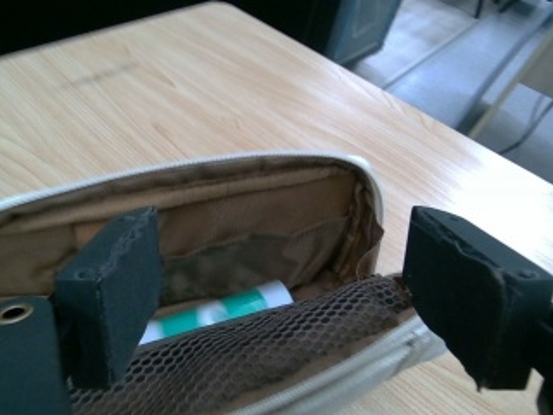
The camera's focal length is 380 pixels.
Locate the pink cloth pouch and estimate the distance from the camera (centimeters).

Not in the image.

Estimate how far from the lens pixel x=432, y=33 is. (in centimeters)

232.6

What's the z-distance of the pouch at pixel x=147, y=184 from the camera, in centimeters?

14.2

